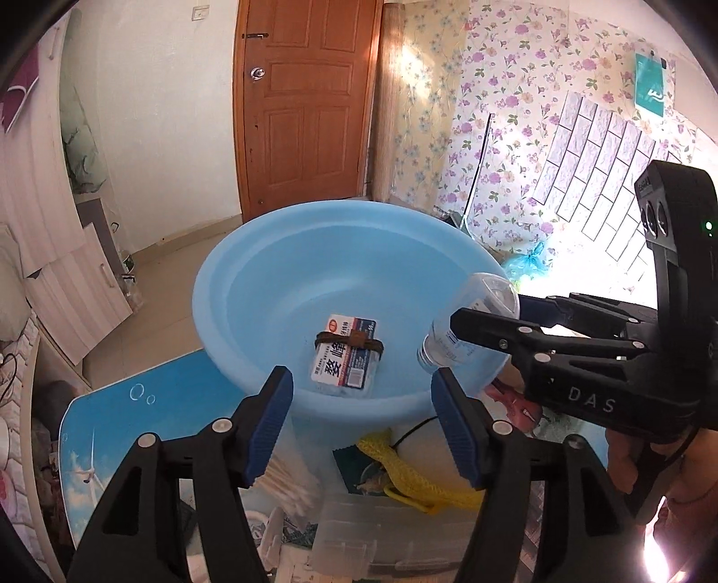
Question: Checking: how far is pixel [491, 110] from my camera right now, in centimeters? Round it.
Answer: 100

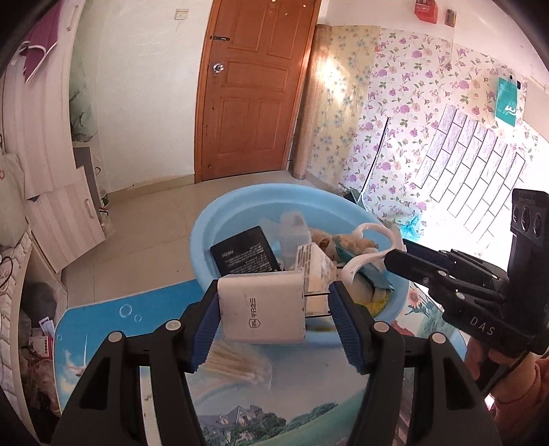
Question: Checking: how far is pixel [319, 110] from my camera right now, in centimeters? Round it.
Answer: 156

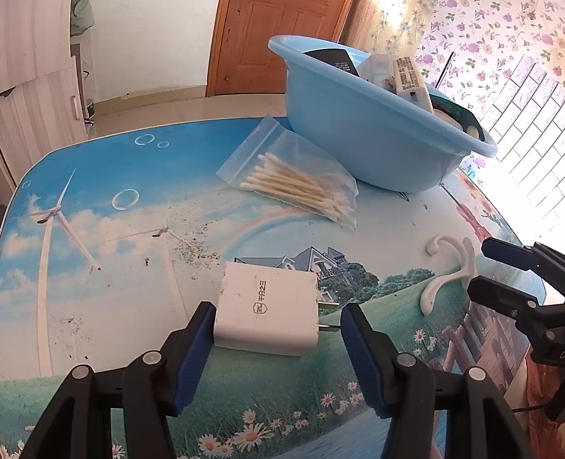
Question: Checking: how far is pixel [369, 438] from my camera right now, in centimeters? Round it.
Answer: 9

